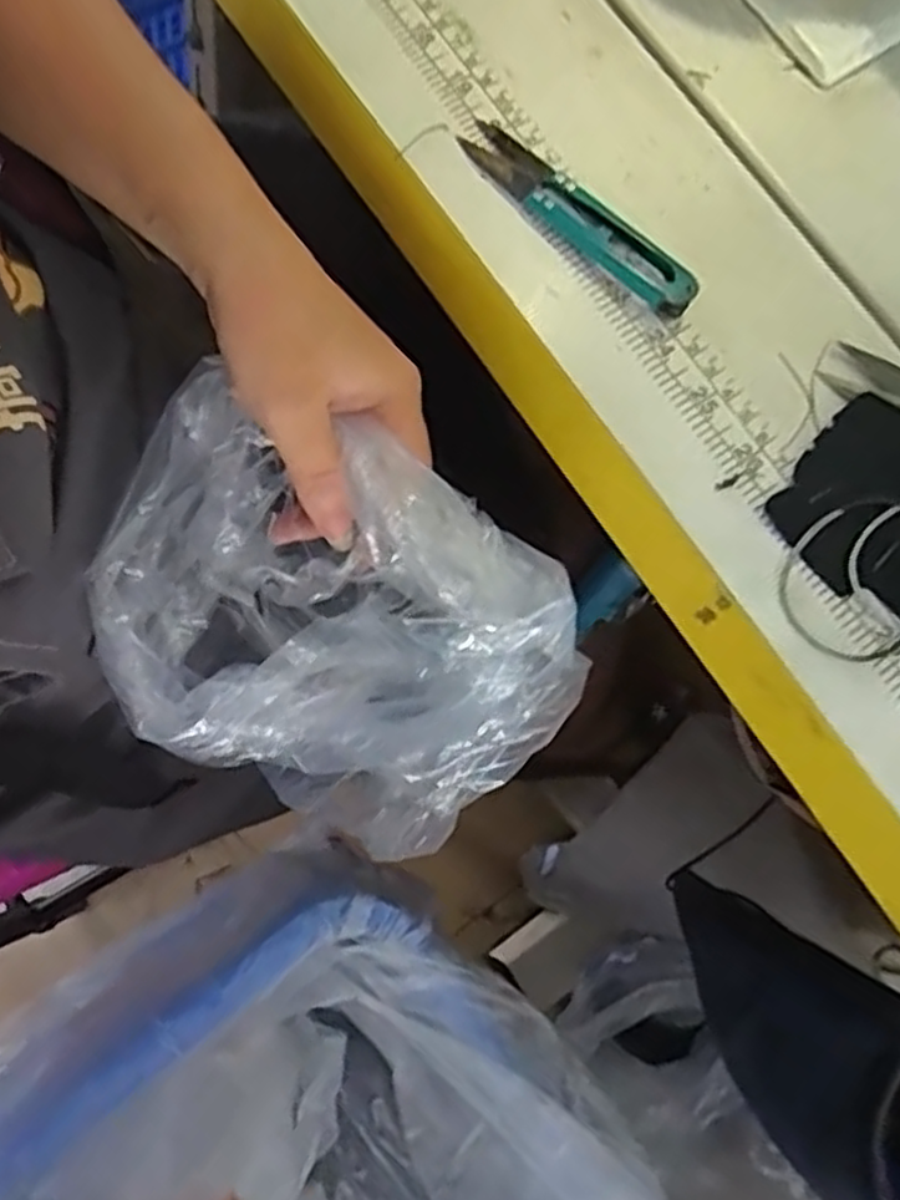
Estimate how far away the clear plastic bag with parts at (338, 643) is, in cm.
34.3
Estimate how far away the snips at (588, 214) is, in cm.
31.5
